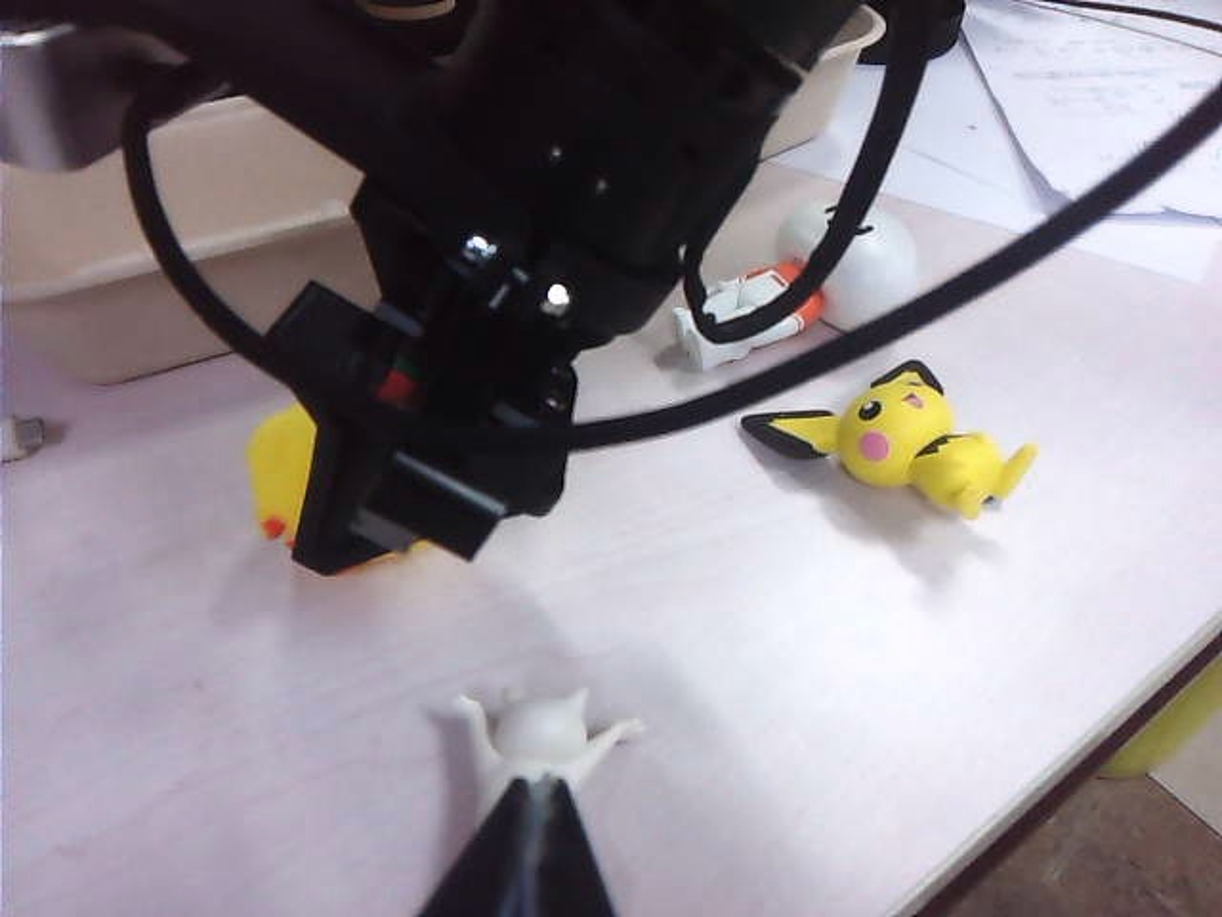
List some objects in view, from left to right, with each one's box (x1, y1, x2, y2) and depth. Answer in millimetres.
- beige plastic bin: [0, 97, 376, 382], 346 mm
- small white figurine: [454, 688, 643, 816], 180 mm
- white paper sheet: [777, 42, 1222, 283], 399 mm
- white paper sheet: [964, 0, 1222, 220], 443 mm

